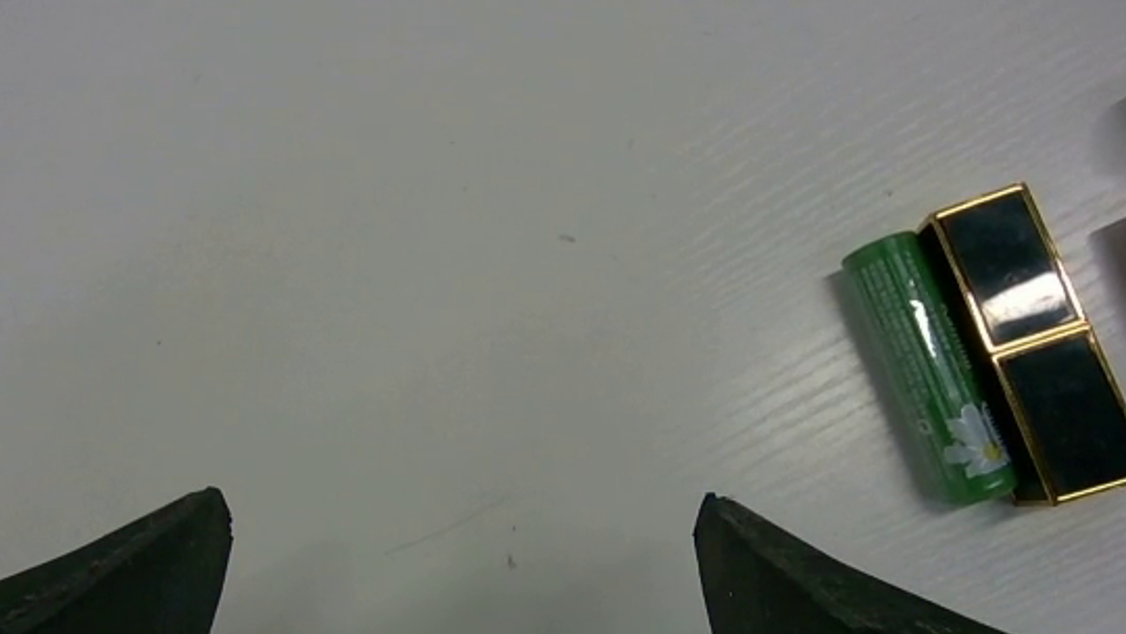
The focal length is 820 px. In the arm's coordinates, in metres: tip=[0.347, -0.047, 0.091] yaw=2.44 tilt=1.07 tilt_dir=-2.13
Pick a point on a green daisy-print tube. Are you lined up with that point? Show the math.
Green daisy-print tube: pixel (914, 330)
Where the gripper would land, going straight down: (547, 528)
Error right in the image ≈ 0.095 m
Error up in the image ≈ 0.045 m
Image right, in the arm's axes = (cos(yaw), sin(yaw)) = (cos(2.44), sin(2.44)) = (-0.764, 0.645)
Image up, in the arm's axes = (-sin(yaw), cos(yaw)) = (-0.645, -0.764)
Move = error right × image right + error up × image up = 0.095 × (-0.764, 0.645) + 0.045 × (-0.645, -0.764) = (-0.102, 0.027) m
Goal = tip + move = (0.347, -0.047) + (-0.102, 0.027) = (0.245, -0.020) m
Length of the move = √((-0.102)² + 0.027²) = 0.106 m
Lined up (within 0.02 m)? 0.106 ≥ 0.02, so no
